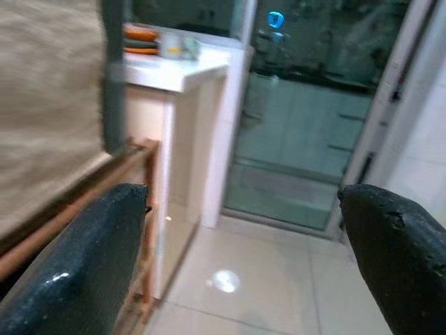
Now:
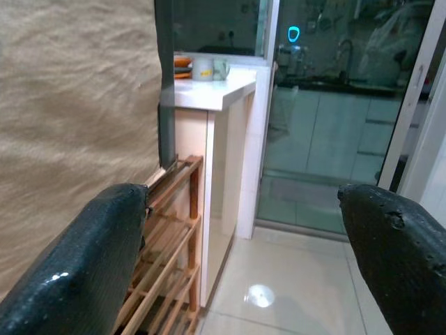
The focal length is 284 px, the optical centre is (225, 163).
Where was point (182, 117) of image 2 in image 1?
[138, 96]
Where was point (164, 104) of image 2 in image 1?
[112, 79]
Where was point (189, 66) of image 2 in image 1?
[156, 41]
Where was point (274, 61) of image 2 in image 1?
[250, 44]
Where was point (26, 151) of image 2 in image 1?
out of view
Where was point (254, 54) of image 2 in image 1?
[228, 34]
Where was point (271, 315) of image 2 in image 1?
[231, 308]
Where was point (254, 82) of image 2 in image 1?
[226, 65]
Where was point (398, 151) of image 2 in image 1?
[366, 147]
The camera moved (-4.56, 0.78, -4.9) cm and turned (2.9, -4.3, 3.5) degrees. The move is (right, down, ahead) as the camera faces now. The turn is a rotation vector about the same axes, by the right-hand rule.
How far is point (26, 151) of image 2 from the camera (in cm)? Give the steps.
Same point in image 1: out of view, so can't triangulate
Depth ≈ 25.9 cm
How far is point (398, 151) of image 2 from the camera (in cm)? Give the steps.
Same point in image 1: (366, 147)
Lens distortion: small
With the camera's turn undone = (366, 147) rotated by (-2.9, 4.3, -3.5) degrees = (392, 151)
Shift in x = 392 - 398 = -6 px, too small to triangulate
Depth ≈ 122.8 cm
